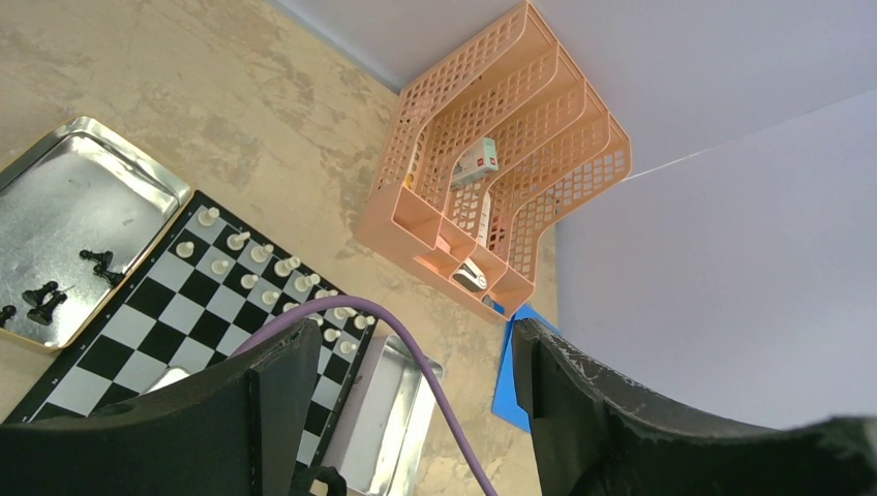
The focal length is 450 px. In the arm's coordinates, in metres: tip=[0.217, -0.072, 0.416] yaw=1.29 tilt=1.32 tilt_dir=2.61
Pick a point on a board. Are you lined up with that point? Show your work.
Board: pixel (181, 314)
Going straight down, the gripper lands at: (130, 393)
Gap right in the picture ~ 0.023 m
Gap up in the picture ~ 0.078 m
Picture right, in the arm's axes = (cos(yaw), sin(yaw)) = (cos(1.29), sin(1.29)) = (0.277, 0.961)
Picture up, in the arm's axes = (-sin(yaw), cos(yaw)) = (-0.961, 0.277)
Move = gap right * picture right + gap up * picture up = 0.023 * (0.277, 0.961) + 0.078 * (-0.961, 0.277) = (-0.069, 0.044) m
Target = tip + move = (0.217, -0.072) + (-0.069, 0.044) = (0.148, -0.028) m
Distance to move = sqrt((-0.069)**2 + 0.044**2) = 0.082 m
Lined up (within 0.02 m)? 0.082 >= 0.02, so no
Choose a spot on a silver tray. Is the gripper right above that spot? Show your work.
Silver tray: pixel (92, 198)
Going straight down, the gripper lands at: (130, 393)
Gap right in the picture ~ -0.074 m
Gap up in the picture ~ 0.176 m
Picture right, in the arm's axes = (cos(yaw), sin(yaw)) = (cos(1.29), sin(1.29)) = (0.277, 0.961)
Picture up, in the arm's axes = (-sin(yaw), cos(yaw)) = (-0.961, 0.277)
Move = gap right * picture right + gap up * picture up = -0.074 * (0.277, 0.961) + 0.176 * (-0.961, 0.277) = (-0.190, -0.022) m
Target = tip + move = (0.217, -0.072) + (-0.190, -0.022) = (0.027, -0.094) m
Distance to move = sqrt((-0.190)**2 + (-0.022)**2) = 0.191 m
Lined up (within 0.02 m)? 0.191 >= 0.02, so no
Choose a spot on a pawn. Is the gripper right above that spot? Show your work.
Pawn: pixel (34, 295)
Going straight down, the gripper lands at: (130, 393)
Gap right in the picture ~ -0.089 m
Gap up in the picture ~ 0.075 m
Picture right, in the arm's axes = (cos(yaw), sin(yaw)) = (cos(1.29), sin(1.29)) = (0.277, 0.961)
Picture up, in the arm's axes = (-sin(yaw), cos(yaw)) = (-0.961, 0.277)
Move = gap right * picture right + gap up * picture up = -0.089 * (0.277, 0.961) + 0.075 * (-0.961, 0.277) = (-0.097, -0.065) m
Target = tip + move = (0.217, -0.072) + (-0.097, -0.065) = (0.120, -0.137) m
Distance to move = sqrt((-0.097)**2 + (-0.065)**2) = 0.117 m
Lined up (within 0.02 m)? 0.117 >= 0.02, so no
